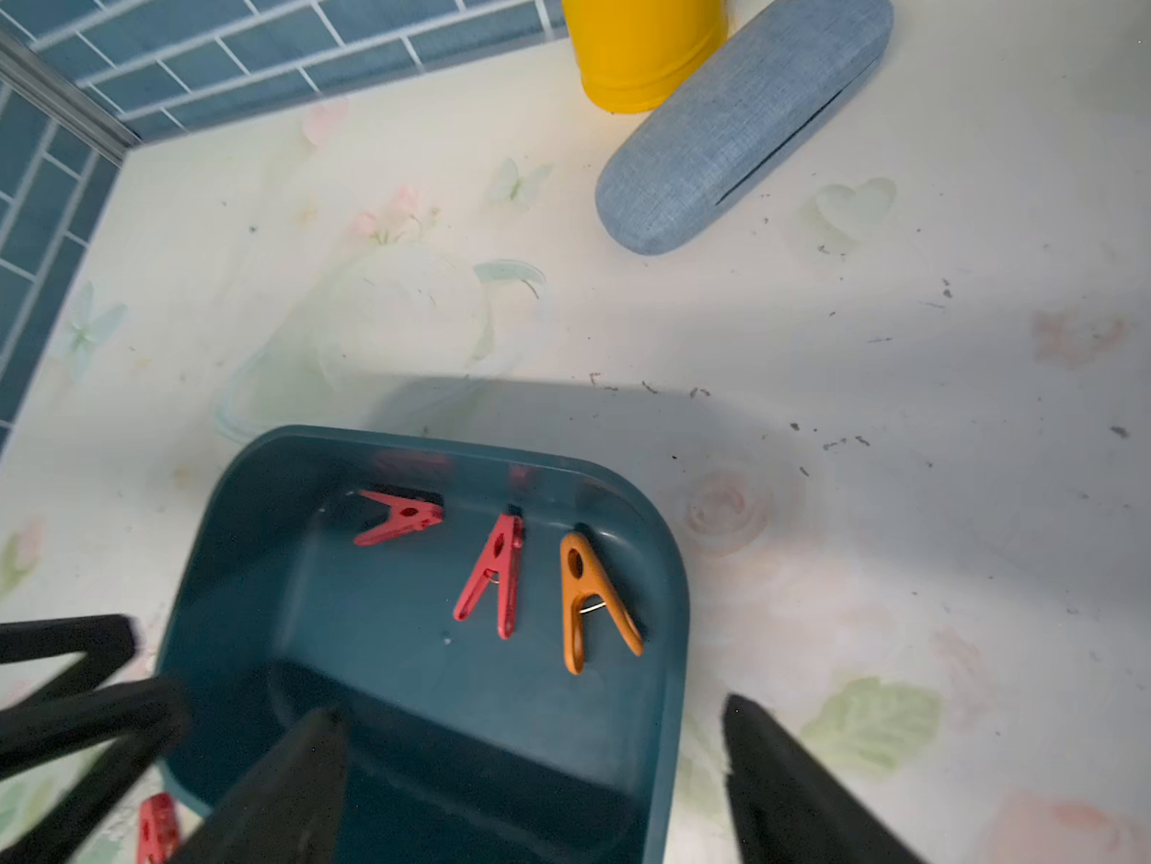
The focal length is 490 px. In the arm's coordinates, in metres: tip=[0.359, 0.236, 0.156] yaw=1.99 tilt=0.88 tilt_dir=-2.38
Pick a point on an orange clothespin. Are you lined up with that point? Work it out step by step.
Orange clothespin: pixel (583, 571)
Spot straight below the gripper: (640, 676)
Gap right in the image ~ -0.023 m
Gap up in the image ~ 0.043 m
Image right, in the arm's axes = (cos(yaw), sin(yaw)) = (cos(1.99), sin(1.99)) = (-0.407, 0.913)
Image up, in the arm's axes = (-sin(yaw), cos(yaw)) = (-0.913, -0.407)
Move = gap right * image right + gap up * image up = -0.023 * (-0.407, 0.913) + 0.043 * (-0.913, -0.407) = (-0.030, -0.038) m
Goal = tip + move = (0.359, 0.236) + (-0.030, -0.038) = (0.329, 0.198) m
Distance to move = sqrt((-0.030)**2 + (-0.038)**2) = 0.048 m
Lined up (within 0.02 m)? 0.048 >= 0.02, so no
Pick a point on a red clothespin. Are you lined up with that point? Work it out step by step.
Red clothespin: pixel (496, 562)
Spot straight below the gripper: (640, 676)
Gap right in the image ~ -0.067 m
Gap up in the image ~ 0.047 m
Image right, in the arm's axes = (cos(yaw), sin(yaw)) = (cos(1.99), sin(1.99)) = (-0.407, 0.913)
Image up, in the arm's axes = (-sin(yaw), cos(yaw)) = (-0.913, -0.407)
Move = gap right * image right + gap up * image up = -0.067 * (-0.407, 0.913) + 0.047 * (-0.913, -0.407) = (-0.016, -0.080) m
Goal = tip + move = (0.359, 0.236) + (-0.016, -0.080) = (0.343, 0.156) m
Distance to move = sqrt((-0.016)**2 + (-0.080)**2) = 0.082 m
Lined up (within 0.02 m)? 0.082 >= 0.02, so no
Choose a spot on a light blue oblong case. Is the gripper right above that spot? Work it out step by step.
Light blue oblong case: pixel (803, 55)
Spot straight below the gripper: (640, 676)
Gap right in the image ~ 0.104 m
Gap up in the image ~ 0.263 m
Image right, in the arm's axes = (cos(yaw), sin(yaw)) = (cos(1.99), sin(1.99)) = (-0.407, 0.913)
Image up, in the arm's axes = (-sin(yaw), cos(yaw)) = (-0.913, -0.407)
Move = gap right * image right + gap up * image up = 0.104 * (-0.407, 0.913) + 0.263 * (-0.913, -0.407) = (-0.282, -0.012) m
Goal = tip + move = (0.359, 0.236) + (-0.282, -0.012) = (0.077, 0.224) m
Distance to move = sqrt((-0.282)**2 + (-0.012)**2) = 0.282 m
Lined up (within 0.02 m)? 0.282 >= 0.02, so no
